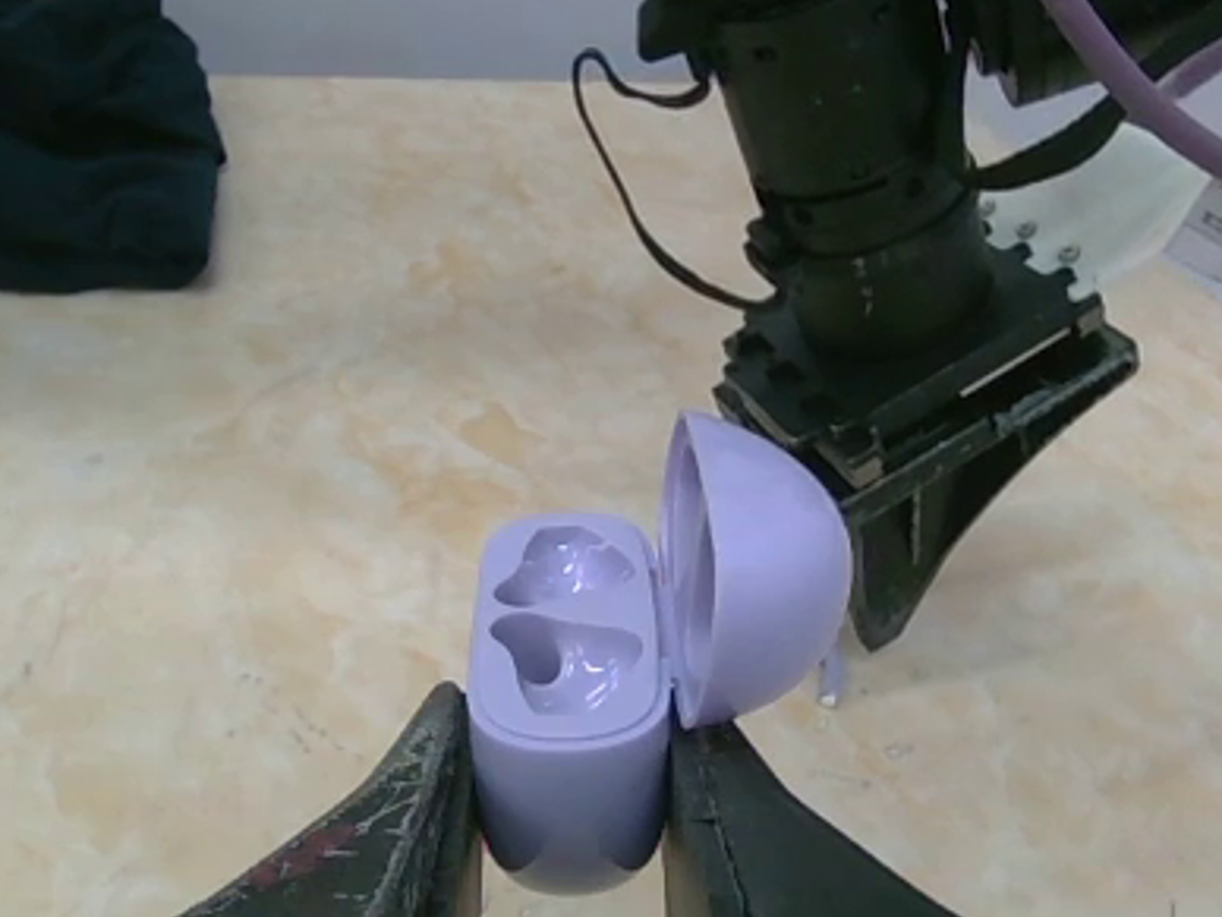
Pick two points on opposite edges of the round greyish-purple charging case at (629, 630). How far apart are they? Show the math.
Physical span ≈ 4.7 cm
Opposite edges: (479, 805), (783, 451)
Span in pixels = √((783 − 479)² + (805 − 451)²) = 467 px
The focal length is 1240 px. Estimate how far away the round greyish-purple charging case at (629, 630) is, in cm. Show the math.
Depth = focal length × physical span ÷ span in pixels = 1240 × 4.7 ÷ 467 = 12.5 cm
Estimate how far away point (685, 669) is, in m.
0.126
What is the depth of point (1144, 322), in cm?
65.6
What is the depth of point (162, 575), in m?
0.381
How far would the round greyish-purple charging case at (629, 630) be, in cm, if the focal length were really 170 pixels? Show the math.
Depth = focal length × physical span ÷ span in pixels = 170 × 4.7 ÷ 467 = 1.7 cm
